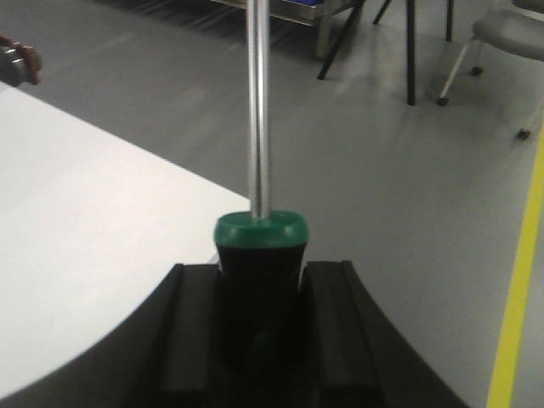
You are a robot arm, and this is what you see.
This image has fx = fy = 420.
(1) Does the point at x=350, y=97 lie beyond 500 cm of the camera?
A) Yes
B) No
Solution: B
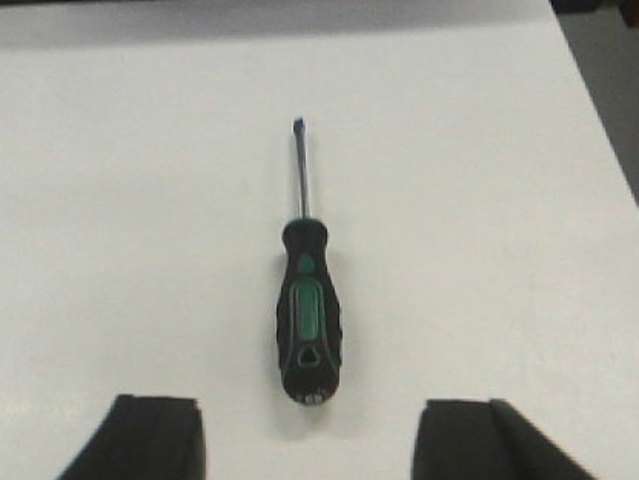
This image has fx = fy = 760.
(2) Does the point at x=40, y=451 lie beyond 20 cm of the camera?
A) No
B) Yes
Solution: B
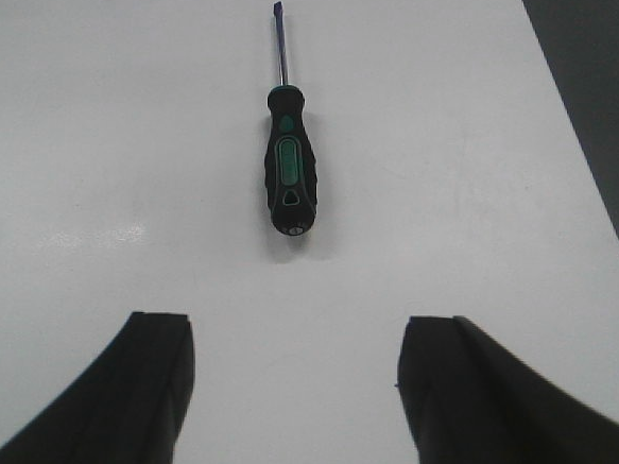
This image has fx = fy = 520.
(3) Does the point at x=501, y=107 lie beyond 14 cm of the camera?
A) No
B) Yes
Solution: B
